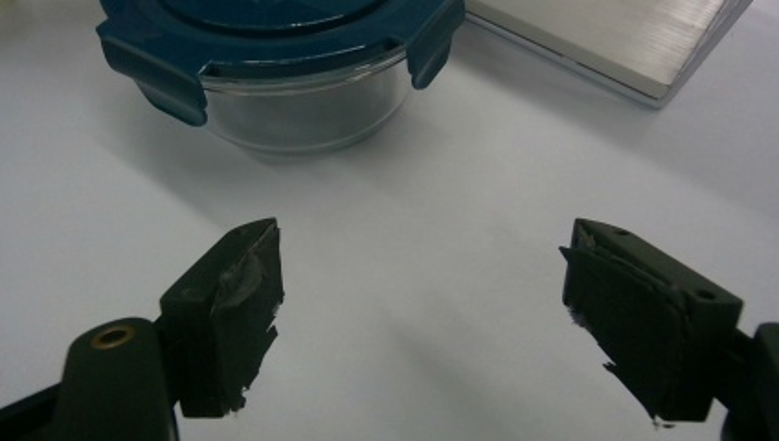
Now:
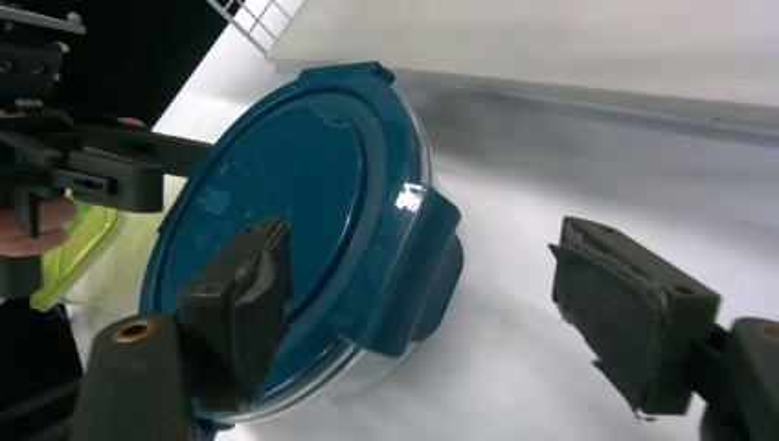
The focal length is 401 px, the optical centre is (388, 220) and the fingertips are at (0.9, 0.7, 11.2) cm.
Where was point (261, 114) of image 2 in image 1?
out of view
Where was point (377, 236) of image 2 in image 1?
[408, 7]
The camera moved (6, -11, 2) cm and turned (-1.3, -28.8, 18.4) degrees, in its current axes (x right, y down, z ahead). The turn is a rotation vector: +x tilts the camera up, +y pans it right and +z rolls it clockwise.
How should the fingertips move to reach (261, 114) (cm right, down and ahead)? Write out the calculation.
Same point in image 1: out of view, so can't triangulate
Depth ≈ 19.2 cm
Right of the camera = (x - centre x) · depth / focal length = (261 - 388) · 19.2 / 401 = -6.1 cm
Down from the camera = (y - centre y) · depth / focal length = (114 - 220) · 19.2 / 401 = -5.1 cm
From the fingertips = (right, down, depth) - fingertips = (-6.1, -5.1, 19.2) - (0.9, 0.7, 11.2) = (-7.0, -5.8, 8.0) cm
Between the fingers? no
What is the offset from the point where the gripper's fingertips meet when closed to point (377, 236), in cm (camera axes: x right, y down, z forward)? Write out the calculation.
Same point in image 1: (408, 7)
Lens distortion: small
Corrected for the turn = (408, 7) rotated by (1.3, 28.8, -18.4) degrees = (546, -61)
Parallax in y = -61 - 236 = -297 px
Pixels from centre = -61 - 220 = -281 px
Depth = (focal length · move down - pixels from centre · move ahead) / parallax = (401 · (-11) - (-281) · 2) / (-297) = (-4411 - (-562)) / (-297) = -3849 / (-297) = 13.0 cm
Right of the camera = (x - centre x) · depth / focal length = (377 - 388) · 13.0 / 401 = -0.4 cm
Down from the camera = (y - centre y) · depth / focal length = (236 - 220) · 13.0 / 401 = 0.5 cm
From the fingertips = (right, down, depth) - fingertips = (-0.4, 0.5, 13.0) - (0.9, 0.7, 11.2) = (-1.3, -0.2, 1.8) cm
Between the fingers? no
